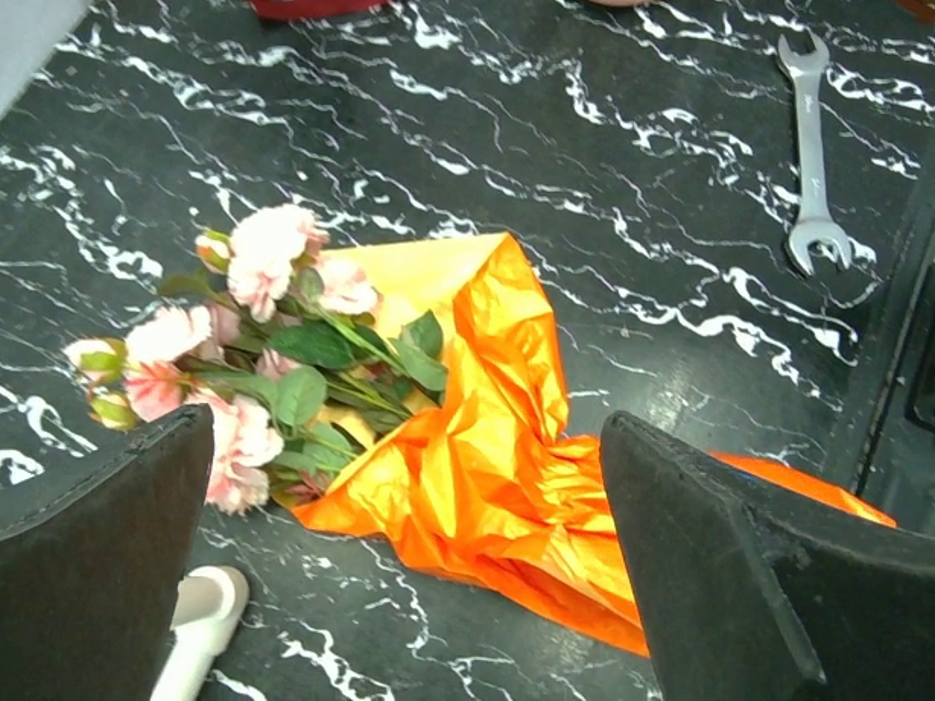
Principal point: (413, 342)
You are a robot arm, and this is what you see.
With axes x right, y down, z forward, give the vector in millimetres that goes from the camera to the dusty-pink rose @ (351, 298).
(-42, -30, 450)
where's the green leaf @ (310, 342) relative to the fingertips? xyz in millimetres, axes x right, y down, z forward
(-66, -17, 291)
